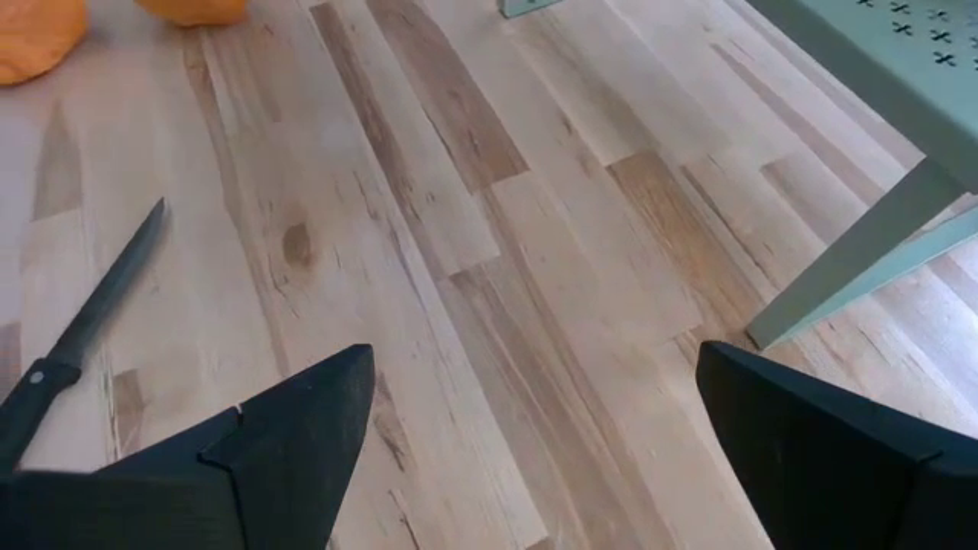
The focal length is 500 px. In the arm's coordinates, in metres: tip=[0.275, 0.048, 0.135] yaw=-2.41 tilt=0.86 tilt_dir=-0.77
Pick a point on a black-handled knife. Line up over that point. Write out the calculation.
Black-handled knife: pixel (52, 375)
Spot straight below the gripper: (544, 460)
Offset right in the image ≈ -0.253 m
Offset up in the image ≈ 0.037 m
Image right, in the arm's axes = (cos(yaw), sin(yaw)) = (cos(-2.41), sin(-2.41)) = (-0.744, -0.668)
Image up, in the arm's axes = (-sin(yaw), cos(yaw)) = (0.668, -0.744)
Move = offset right × image right + offset up × image up = -0.253 × (-0.744, -0.668) + 0.037 × (0.668, -0.744) = (0.213, 0.141) m
Target = tip + move = (0.275, 0.048) + (0.213, 0.141) = (0.488, 0.189) m
Distance to move = √(0.213² + 0.141²) = 0.255 m
Lined up to begin with (within 0.02 m)? 0.255 ≥ 0.02, so no
